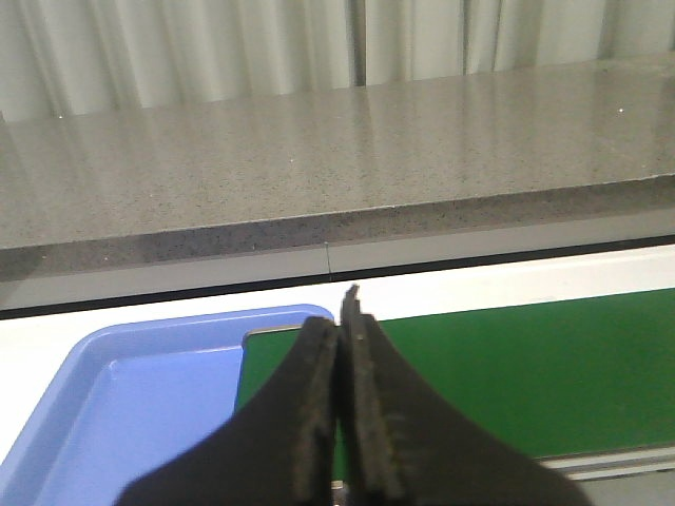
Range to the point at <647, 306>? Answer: approx. 0.434 meters
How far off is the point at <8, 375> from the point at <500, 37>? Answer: approx. 1.072 meters
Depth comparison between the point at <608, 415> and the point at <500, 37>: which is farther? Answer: the point at <500, 37>
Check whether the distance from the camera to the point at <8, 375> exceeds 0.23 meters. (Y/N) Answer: Y
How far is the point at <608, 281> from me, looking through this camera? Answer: approx. 0.598 meters
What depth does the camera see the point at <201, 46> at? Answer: approx. 1.078 meters
